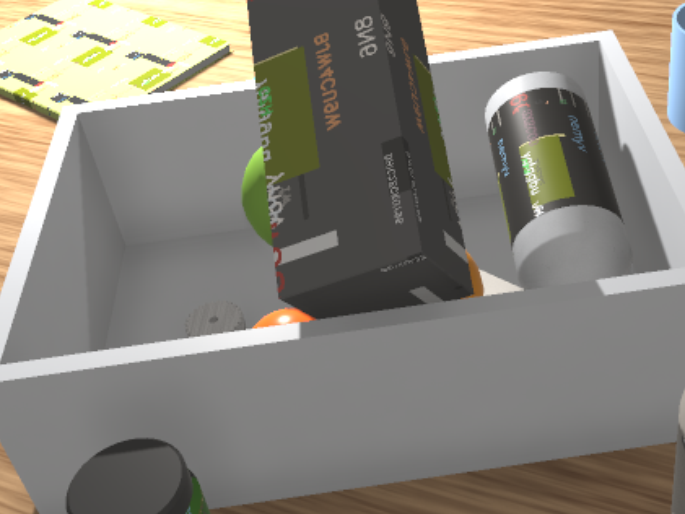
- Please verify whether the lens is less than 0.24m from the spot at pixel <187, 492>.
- no
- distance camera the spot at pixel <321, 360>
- I'd estimate 0.517m.
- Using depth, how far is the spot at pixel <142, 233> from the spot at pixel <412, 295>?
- About 0.314m.
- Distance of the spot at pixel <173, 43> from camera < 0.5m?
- no
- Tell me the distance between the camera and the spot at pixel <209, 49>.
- Roughly 0.991m from the viewpoint.
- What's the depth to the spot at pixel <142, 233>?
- Close to 0.775m.
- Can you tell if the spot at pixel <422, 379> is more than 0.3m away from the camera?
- yes
